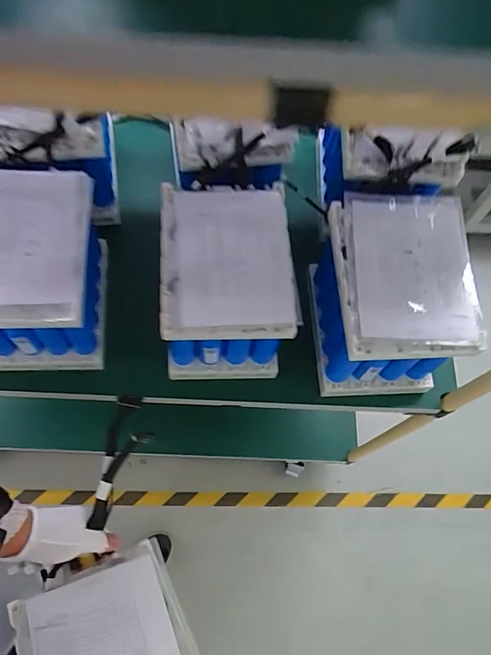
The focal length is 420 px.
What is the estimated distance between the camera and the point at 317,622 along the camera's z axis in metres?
1.21

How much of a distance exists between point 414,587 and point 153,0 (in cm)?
154.4

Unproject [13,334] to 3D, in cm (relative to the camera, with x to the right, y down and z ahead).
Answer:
(-33.5, 2.0, 58.5)

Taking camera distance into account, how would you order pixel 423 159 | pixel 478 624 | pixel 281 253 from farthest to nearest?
1. pixel 478 624
2. pixel 423 159
3. pixel 281 253

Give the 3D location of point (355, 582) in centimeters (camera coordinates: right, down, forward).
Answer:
(36.6, 86.7, 127.4)

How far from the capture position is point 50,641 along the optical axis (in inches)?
14.49

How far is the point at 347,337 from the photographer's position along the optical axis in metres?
0.58

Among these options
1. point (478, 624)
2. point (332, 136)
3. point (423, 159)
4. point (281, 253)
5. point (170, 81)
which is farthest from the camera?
point (478, 624)

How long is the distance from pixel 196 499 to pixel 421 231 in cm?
90.1

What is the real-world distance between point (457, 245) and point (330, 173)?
1.061 ft

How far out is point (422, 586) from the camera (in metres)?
1.26

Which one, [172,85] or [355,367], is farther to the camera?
[355,367]

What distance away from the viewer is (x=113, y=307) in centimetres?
78.6

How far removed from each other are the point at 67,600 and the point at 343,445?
0.81 meters

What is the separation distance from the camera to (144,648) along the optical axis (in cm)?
37.4

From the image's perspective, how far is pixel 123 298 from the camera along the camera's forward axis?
2.594 feet

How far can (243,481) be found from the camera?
3.898ft

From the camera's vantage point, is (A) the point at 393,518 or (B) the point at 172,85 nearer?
(B) the point at 172,85

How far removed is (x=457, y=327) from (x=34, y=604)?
24.25 inches

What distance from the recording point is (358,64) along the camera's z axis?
0.25 meters

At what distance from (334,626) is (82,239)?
52.98 inches

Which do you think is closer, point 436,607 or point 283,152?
point 283,152

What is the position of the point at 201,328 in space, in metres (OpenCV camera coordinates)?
(-0.061, 0.013, 0.556)
